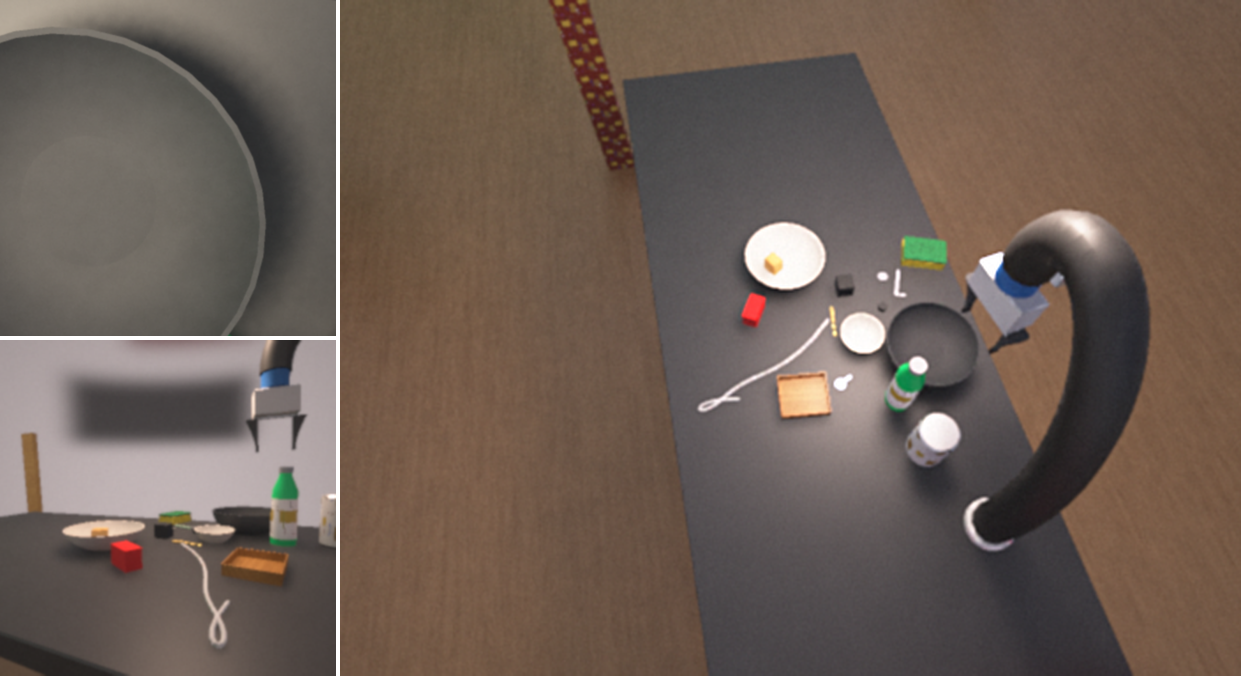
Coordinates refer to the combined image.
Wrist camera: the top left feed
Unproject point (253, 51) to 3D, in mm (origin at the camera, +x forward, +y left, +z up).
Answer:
(333, -48, 66)

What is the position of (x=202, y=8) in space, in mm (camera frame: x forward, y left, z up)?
(330, -19, 88)

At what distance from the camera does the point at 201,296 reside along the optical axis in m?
0.332

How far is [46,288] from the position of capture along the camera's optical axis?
35.7 cm

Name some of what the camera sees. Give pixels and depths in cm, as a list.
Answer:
- bowl (65,214): 35.2 cm

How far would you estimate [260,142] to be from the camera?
1.124 ft

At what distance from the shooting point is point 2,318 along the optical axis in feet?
1.131

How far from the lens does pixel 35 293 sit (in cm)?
35.5

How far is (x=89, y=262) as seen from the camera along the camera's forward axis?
0.357m

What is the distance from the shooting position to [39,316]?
1.150 feet

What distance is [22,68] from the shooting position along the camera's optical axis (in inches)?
12.32

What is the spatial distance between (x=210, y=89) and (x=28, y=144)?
0.352 feet
